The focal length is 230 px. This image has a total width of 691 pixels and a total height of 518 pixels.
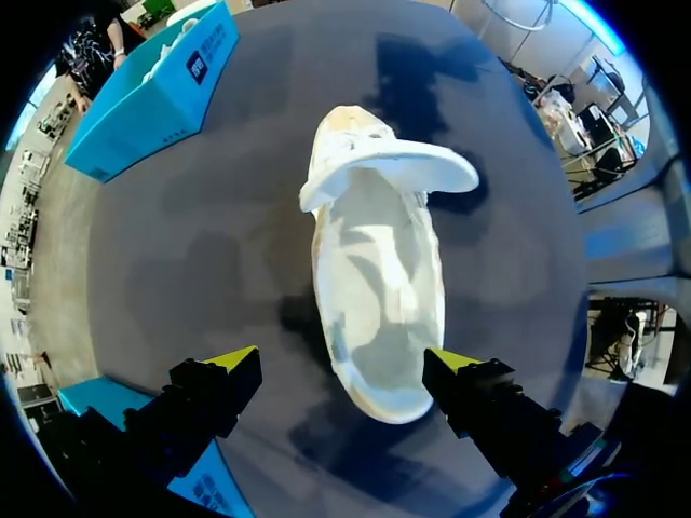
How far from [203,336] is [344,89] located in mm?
387

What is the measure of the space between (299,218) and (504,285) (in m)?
0.259

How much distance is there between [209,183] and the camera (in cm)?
24.9

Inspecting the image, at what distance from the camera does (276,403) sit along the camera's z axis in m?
0.219

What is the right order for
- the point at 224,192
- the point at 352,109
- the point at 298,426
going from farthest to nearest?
the point at 224,192
the point at 298,426
the point at 352,109

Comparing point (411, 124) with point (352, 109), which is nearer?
point (352, 109)

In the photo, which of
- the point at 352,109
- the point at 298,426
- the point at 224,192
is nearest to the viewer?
the point at 352,109

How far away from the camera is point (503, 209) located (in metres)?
0.242

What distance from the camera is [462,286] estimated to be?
9.14 inches

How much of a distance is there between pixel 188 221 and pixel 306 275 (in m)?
0.176

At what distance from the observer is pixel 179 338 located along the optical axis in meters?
0.227

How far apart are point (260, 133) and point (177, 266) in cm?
20.6

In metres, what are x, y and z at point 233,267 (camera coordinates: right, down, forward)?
(-0.124, 0.003, 0.237)

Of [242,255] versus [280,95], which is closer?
[242,255]

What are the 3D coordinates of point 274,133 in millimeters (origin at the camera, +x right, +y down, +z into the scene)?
(-91, -173, 256)

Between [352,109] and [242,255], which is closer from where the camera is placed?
[352,109]

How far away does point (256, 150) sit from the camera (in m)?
0.253

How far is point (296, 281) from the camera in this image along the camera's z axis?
0.235 metres

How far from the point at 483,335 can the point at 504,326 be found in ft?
0.119

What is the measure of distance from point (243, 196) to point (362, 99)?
8.31 inches

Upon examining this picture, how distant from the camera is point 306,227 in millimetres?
241

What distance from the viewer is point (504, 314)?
0.228m

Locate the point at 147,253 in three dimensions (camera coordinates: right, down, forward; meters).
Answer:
(-0.284, -0.017, 0.240)
